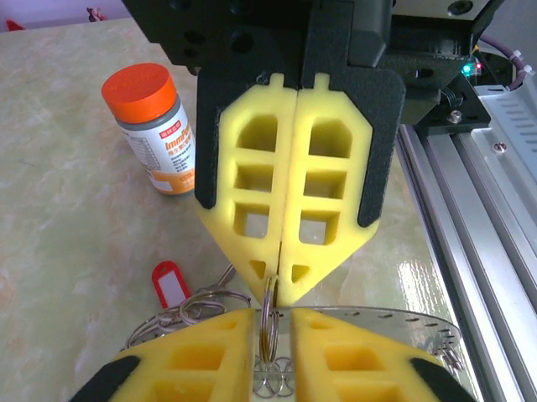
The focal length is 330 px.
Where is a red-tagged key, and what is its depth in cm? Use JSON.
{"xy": [168, 283], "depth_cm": 25.6}
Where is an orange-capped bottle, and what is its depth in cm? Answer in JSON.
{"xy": [151, 126], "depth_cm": 24.5}
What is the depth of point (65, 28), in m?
0.588
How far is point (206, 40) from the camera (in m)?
0.098
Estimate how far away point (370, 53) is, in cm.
8.0
